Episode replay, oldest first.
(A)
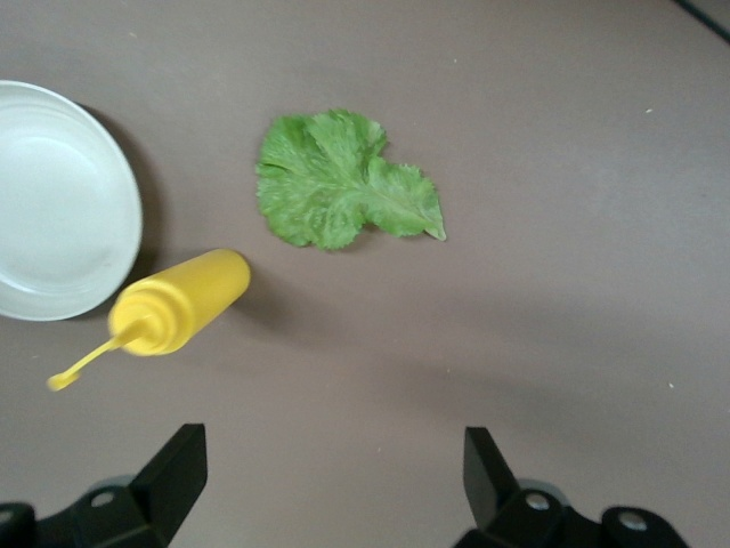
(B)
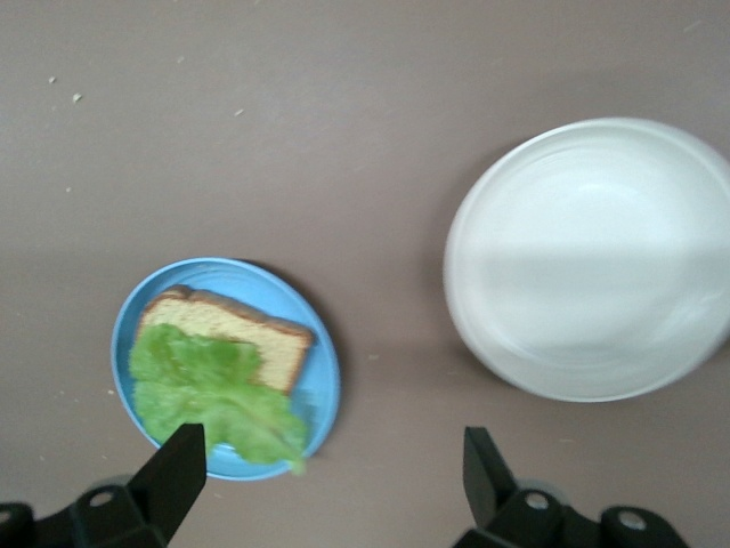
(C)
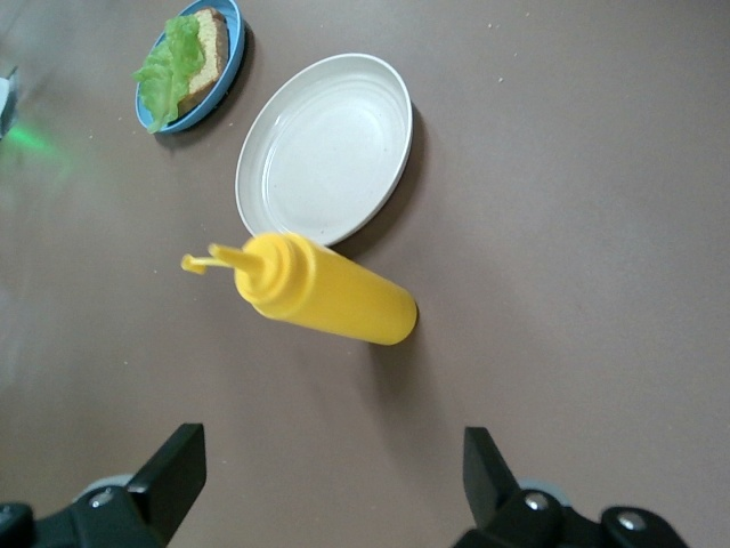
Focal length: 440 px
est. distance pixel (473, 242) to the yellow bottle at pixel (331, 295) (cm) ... 13.9
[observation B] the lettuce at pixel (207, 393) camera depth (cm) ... 35.8
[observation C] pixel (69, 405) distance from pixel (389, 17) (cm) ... 58.5
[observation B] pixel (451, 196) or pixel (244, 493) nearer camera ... pixel (451, 196)
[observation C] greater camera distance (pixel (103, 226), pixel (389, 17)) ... pixel (103, 226)
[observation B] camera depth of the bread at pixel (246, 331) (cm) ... 35.5
